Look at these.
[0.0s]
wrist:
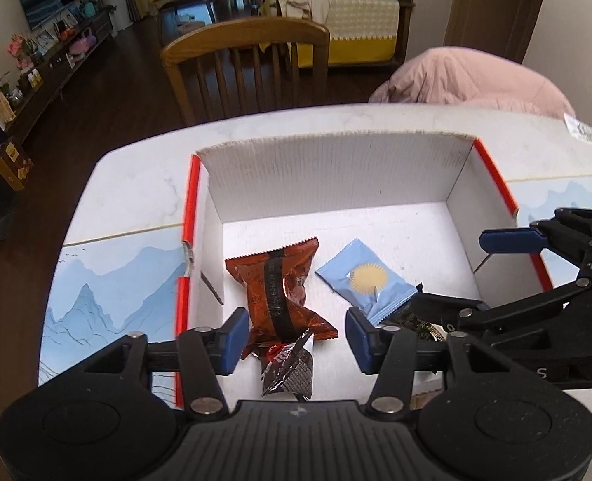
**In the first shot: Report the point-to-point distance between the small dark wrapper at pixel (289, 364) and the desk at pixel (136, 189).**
31.6 cm

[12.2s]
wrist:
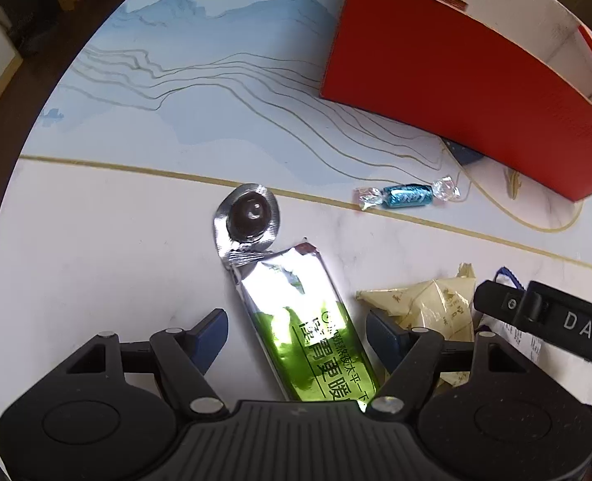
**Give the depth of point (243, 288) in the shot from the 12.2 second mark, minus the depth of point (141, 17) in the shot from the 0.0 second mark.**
-292.8 cm

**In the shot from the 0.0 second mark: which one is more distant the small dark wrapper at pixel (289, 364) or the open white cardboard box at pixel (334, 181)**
the open white cardboard box

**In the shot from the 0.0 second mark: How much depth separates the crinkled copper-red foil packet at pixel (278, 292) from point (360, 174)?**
6.6 cm

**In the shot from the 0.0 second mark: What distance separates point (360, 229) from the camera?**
33.4 cm

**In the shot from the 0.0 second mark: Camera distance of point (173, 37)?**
251.3 cm

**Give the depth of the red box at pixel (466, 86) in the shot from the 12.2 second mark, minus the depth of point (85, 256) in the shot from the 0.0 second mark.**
-17.7 cm

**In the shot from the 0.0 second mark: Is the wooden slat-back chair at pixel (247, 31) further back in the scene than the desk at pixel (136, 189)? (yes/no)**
yes

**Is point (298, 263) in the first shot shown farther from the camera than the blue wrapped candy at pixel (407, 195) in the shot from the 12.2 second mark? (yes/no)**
yes

